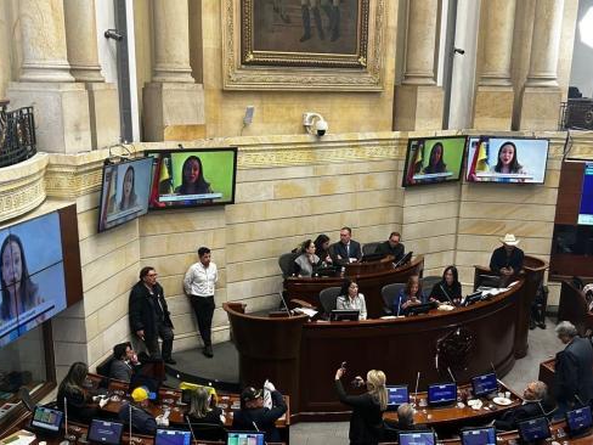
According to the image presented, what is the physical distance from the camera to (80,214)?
7679mm

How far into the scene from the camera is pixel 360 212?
12.0 meters

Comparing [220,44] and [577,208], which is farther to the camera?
[577,208]

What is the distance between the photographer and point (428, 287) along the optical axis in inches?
483

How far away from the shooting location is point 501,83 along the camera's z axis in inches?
488

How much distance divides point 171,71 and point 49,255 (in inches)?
143

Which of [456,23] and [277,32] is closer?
[277,32]

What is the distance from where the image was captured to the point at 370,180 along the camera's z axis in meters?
11.9

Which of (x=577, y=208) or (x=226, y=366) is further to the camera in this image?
(x=577, y=208)

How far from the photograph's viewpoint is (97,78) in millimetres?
8457

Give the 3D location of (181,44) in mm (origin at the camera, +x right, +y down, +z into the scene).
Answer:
(-1685, -2614, 9502)

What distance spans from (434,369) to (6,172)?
551cm

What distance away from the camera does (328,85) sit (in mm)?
11257

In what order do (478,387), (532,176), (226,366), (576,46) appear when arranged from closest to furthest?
(478,387) → (226,366) → (532,176) → (576,46)

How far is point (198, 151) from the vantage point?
9255mm

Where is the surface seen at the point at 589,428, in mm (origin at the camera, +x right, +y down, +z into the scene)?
(2911, 2043, 6340)

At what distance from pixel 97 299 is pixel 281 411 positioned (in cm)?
314

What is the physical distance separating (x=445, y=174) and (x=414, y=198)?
72cm

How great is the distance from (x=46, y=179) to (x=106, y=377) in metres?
2.40

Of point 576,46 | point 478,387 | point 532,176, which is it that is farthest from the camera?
point 576,46

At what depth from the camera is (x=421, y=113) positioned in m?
11.9

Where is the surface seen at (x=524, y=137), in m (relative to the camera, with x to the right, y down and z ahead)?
(4.23, -1.57, 11.89)

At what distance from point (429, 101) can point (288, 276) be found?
14.7 ft
